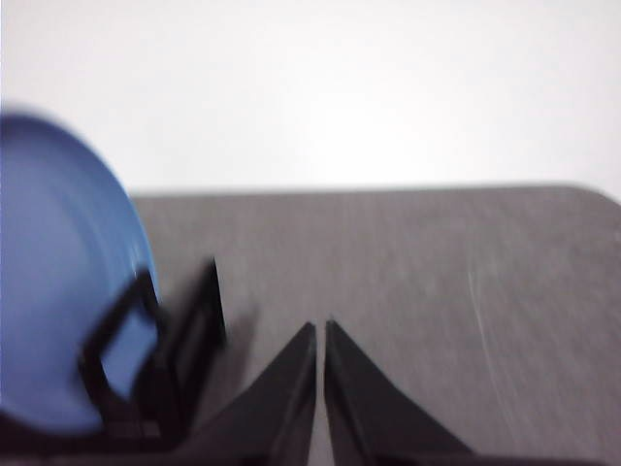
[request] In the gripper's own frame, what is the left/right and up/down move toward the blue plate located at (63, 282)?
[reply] It's 18.0 centimeters to the left and 7.3 centimeters down in the gripper's frame.
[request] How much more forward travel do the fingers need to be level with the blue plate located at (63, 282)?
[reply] Approximately 17.2 centimeters.
